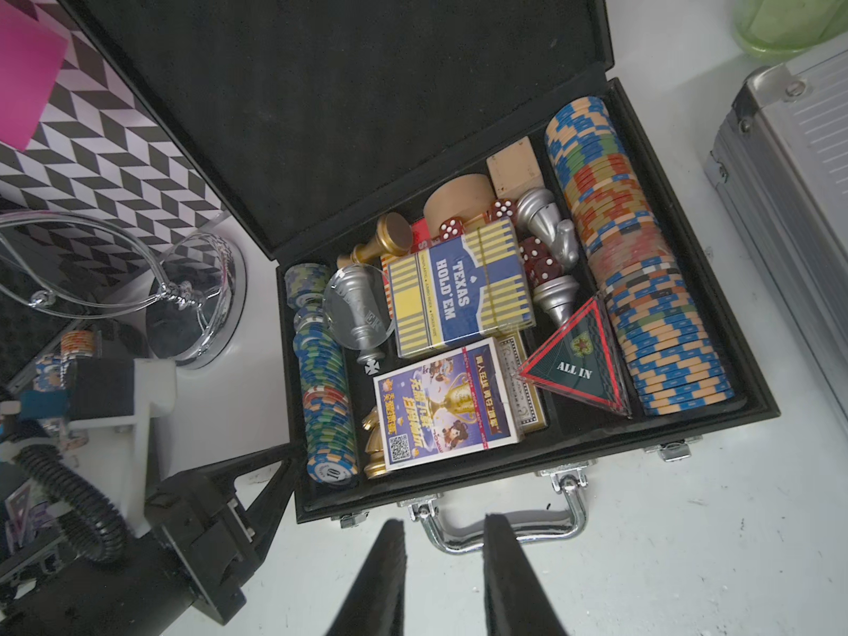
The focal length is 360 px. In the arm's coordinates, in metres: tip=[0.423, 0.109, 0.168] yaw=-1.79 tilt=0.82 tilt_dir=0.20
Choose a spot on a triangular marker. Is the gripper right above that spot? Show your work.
Triangular marker: pixel (574, 364)
Where the gripper would land: (499, 482)
Offset right in the picture ~ 0.043 m
Offset up in the picture ~ 0.058 m
Picture right, in the arm's axes = (cos(yaw), sin(yaw)) = (cos(-1.79), sin(-1.79)) = (-0.217, -0.976)
Picture up, in the arm's axes = (-sin(yaw), cos(yaw)) = (0.976, -0.217)
Move = offset right * picture right + offset up * picture up = 0.043 * (-0.217, -0.976) + 0.058 * (0.976, -0.217) = (0.047, -0.055) m
New position = tip + move = (0.423, 0.109) + (0.047, -0.055) = (0.470, 0.054) m
Length of the move = sqrt(0.047**2 + (-0.055)**2) = 0.072 m
Lined up (within 0.02 m)? 0.072 >= 0.02, so no
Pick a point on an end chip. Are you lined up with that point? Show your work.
End chip: pixel (335, 473)
Where the gripper would land: (499, 482)
Offset right in the picture ~ -0.109 m
Offset up in the picture ~ -0.001 m
Picture right, in the arm's axes = (cos(yaw), sin(yaw)) = (cos(-1.79), sin(-1.79)) = (-0.217, -0.976)
Picture up, in the arm's axes = (-sin(yaw), cos(yaw)) = (0.976, -0.217)
Move = offset right * picture right + offset up * picture up = -0.109 * (-0.217, -0.976) + (-0.001) * (0.976, -0.217) = (0.023, 0.107) m
New position = tip + move = (0.423, 0.109) + (0.023, 0.107) = (0.446, 0.216) m
Length of the move = sqrt(0.023**2 + 0.107**2) = 0.109 m
Lined up (within 0.02 m)? 0.109 >= 0.02, so no
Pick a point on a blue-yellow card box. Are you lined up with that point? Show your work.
Blue-yellow card box: pixel (460, 295)
Where the gripper would land: (499, 482)
Offset right in the picture ~ -0.014 m
Offset up in the picture ~ 0.097 m
Picture right, in the arm's axes = (cos(yaw), sin(yaw)) = (cos(-1.79), sin(-1.79)) = (-0.217, -0.976)
Picture up, in the arm's axes = (-sin(yaw), cos(yaw)) = (0.976, -0.217)
Move = offset right * picture right + offset up * picture up = -0.014 * (-0.217, -0.976) + 0.097 * (0.976, -0.217) = (0.098, -0.007) m
New position = tip + move = (0.423, 0.109) + (0.098, -0.007) = (0.521, 0.102) m
Length of the move = sqrt(0.098**2 + (-0.007)**2) = 0.098 m
Lined up (within 0.02 m)? 0.098 >= 0.02, so no
